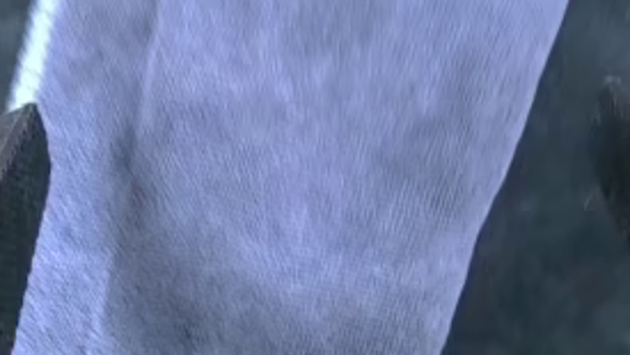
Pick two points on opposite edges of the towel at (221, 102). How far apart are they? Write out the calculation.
Actual span: about 10.6 cm
Edges: (21, 56), (507, 168)
Apparent span = sqrt((507 - 21)^2 + (168 - 56)^2) = 499 px
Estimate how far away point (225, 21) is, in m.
0.14
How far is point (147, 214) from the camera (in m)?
0.15
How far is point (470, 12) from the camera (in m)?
0.14
